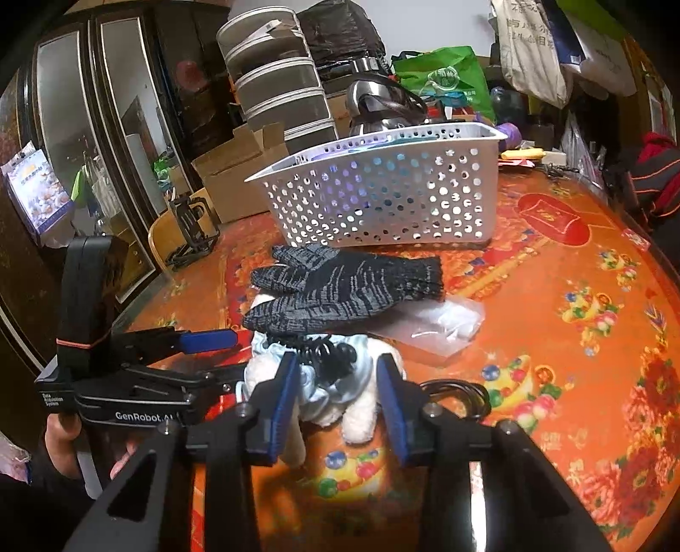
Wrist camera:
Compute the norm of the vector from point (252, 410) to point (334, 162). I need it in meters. 0.226m
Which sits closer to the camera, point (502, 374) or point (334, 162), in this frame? point (502, 374)
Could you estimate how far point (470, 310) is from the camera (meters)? 0.172m
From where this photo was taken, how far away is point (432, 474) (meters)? 0.052m
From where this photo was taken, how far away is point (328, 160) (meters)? 0.230m
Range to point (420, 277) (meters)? 0.177m
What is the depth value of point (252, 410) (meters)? 0.077m
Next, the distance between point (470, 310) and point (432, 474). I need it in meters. 0.145m
